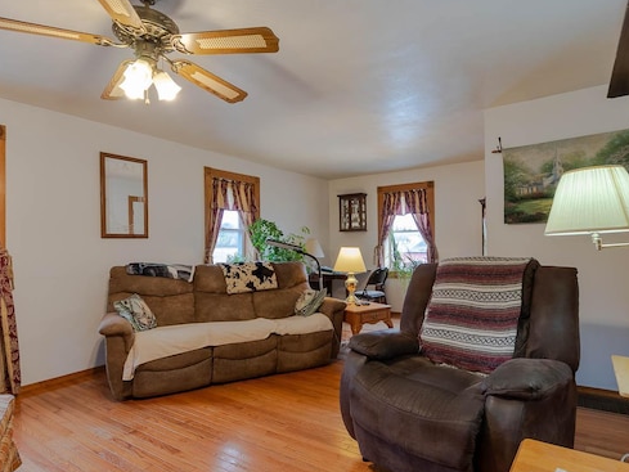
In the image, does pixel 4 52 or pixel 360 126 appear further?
pixel 360 126

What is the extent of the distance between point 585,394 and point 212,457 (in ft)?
9.14

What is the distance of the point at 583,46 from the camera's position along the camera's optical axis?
7.62 ft

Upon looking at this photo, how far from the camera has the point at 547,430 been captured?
5.06 ft

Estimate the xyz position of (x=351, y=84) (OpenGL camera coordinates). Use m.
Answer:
(0.28, 1.12, -2.89)

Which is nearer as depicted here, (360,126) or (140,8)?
(140,8)

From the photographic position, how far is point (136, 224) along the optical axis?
13.5ft

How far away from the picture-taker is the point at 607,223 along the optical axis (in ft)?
3.93

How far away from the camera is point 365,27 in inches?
84.4

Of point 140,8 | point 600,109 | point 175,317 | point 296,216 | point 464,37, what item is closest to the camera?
point 140,8

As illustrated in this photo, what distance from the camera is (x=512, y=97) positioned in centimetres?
315

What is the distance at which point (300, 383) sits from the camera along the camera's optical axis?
3.33m

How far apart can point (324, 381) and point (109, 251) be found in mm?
2431

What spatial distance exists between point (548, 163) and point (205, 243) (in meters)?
3.75

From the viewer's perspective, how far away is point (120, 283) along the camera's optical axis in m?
3.72

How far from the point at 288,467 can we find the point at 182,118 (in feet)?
10.1

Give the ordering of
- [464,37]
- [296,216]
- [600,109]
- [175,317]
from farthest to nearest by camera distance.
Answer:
1. [296,216]
2. [175,317]
3. [600,109]
4. [464,37]

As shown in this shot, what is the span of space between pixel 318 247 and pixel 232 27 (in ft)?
13.2

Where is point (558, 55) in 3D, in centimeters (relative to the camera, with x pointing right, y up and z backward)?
(156, 114, -244)

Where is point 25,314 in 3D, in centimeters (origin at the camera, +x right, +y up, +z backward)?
(-239, -65, -330)

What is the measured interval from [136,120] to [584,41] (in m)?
3.61

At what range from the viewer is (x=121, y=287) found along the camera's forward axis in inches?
146

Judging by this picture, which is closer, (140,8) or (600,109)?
(140,8)
